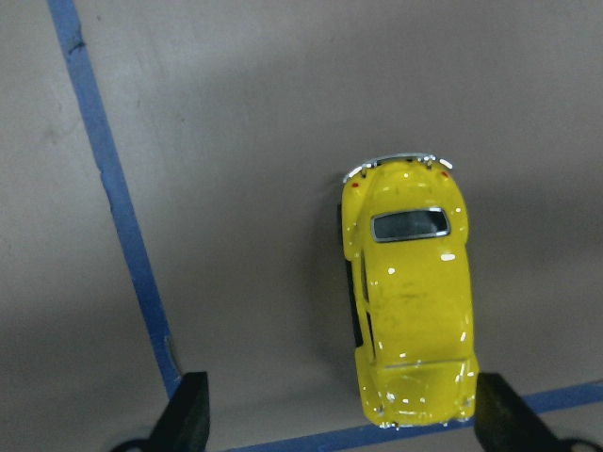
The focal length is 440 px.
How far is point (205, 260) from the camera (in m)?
0.188
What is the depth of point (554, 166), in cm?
17.3
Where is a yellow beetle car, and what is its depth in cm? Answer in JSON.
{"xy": [410, 301], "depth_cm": 15.3}
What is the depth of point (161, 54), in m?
0.174
